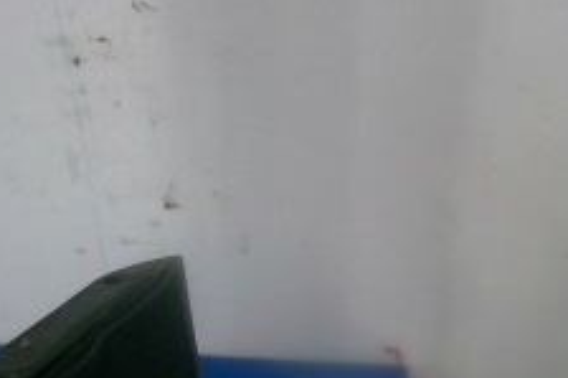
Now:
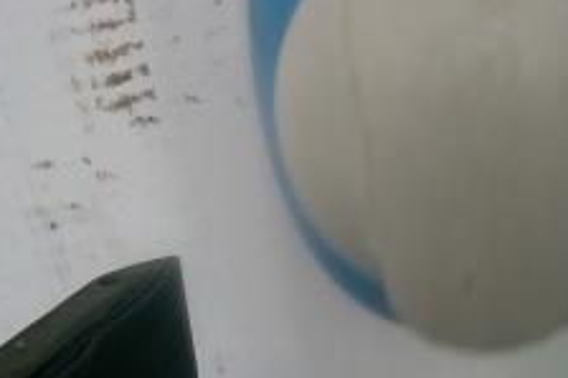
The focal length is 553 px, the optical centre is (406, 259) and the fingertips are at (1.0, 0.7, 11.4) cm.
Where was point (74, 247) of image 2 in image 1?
[98, 89]
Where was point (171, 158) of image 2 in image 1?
out of view
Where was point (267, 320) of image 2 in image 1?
[302, 198]
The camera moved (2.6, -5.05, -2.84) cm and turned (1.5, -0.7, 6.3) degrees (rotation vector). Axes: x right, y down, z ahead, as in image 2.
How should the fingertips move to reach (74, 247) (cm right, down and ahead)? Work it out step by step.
Match in image 1: (98, 89)
Lens distortion: small
With the camera's turn undone = (98, 89) rotated by (-1.5, 0.7, -6.3) degrees = (93, 140)
Disparity in y = 140 − 247 = -107 px
Pixels from centre = 140 − 259 = -119 px
Depth = (focal length × move down − pixels from centre × move ahead) ÷ disparity = (553 × (-5.05) − (-119) × (-2.84)) ÷ (-107) = (-2792.65 − 337.96) ÷ (-107) = -3130.61 ÷ (-107) = 29.3 cm
Right of the camera = (x − centre x) × depth ÷ focal length = (74 − 406) × 29.3 ÷ 553 = -17.6 cm
Down from the camera = (y − centre y) × depth ÷ focal length = (247 − 259) × 29.3 ÷ 553 = -0.6 cm
Offset = (right, down, depth) − fingertips = (-17.6, -0.6, 29.3) − (1.0, 0.7, 11.4) = (-18.6, -1.3, 17.9) cm
Would closing now pinch that exact spot? no
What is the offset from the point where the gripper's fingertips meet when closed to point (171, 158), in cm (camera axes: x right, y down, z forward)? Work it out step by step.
Match in image 1: out of view, so can't triangulate
Estimated depth ≈ 27.2 cm
Right of the camera = (x − centre x) × depth ÷ focal length = (171 − 406) × 27.2 ÷ 553 = -11.6 cm
Down from the camera = (y − centre y) × depth ÷ focal length = (158 − 259) × 27.2 ÷ 553 = -5.0 cm
Offset = (right, down, depth) − fingertips = (-11.6, -5.0, 27.2) − (1.0, 0.7, 11.4) = (-12.6, -5.7, 15.8) cm
Would closing now pinch that exact spot? no
